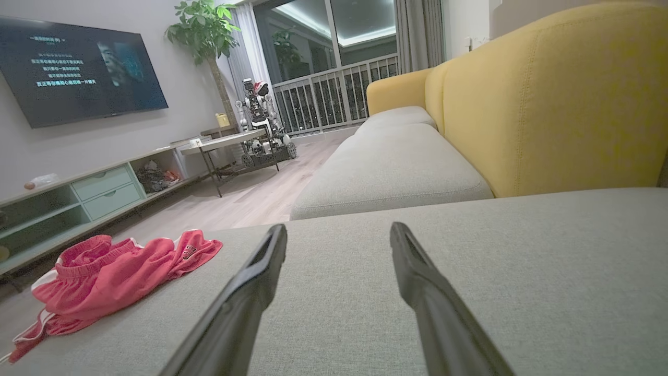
Q: Which is further off, the leafy potted tree at (206, 26) or the wall-mounted dark television at (79, 68)?
A: The leafy potted tree
Q: Quick one: depth of the broad grey fabric sofa cushion at (469, 272)? Roughly is fine. Don't use digits.
A: Thirty centimetres
Q: Camera-wise, the spot at (230, 212) or the mustard-yellow padded backrest at (548, 105), which is closer?
A: The mustard-yellow padded backrest at (548, 105)
Q: how far away is the spot at (173, 182) from the camera in this shot
Roughly is fine. Don't use digits.
A: Two hundred forty-eight centimetres
Q: Is the spot at (241, 73) or the spot at (394, 117) the nearer one?
A: The spot at (394, 117)
Q: i need the depth for the spot at (419, 105)
Roughly is fine. Don't use digits.
A: Two hundred sixty-eight centimetres
Q: Say the depth of the spot at (414, 81). Roughly is fine. Don't use digits.
A: Two hundred sixty-one centimetres
Q: If I'm looking through this camera, how far away is the spot at (512, 344)? Roughly is fine. Don't use digits.
A: Twenty-two centimetres
